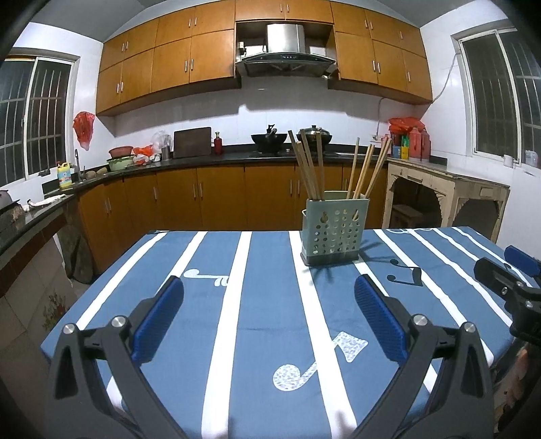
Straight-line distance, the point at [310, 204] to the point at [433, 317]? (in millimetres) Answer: About 308 mm, straight-line.
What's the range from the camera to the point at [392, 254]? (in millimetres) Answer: It's 440 mm away.
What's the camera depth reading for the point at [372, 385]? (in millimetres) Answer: 164 mm.
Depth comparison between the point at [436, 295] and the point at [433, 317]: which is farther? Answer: It's the point at [436, 295].
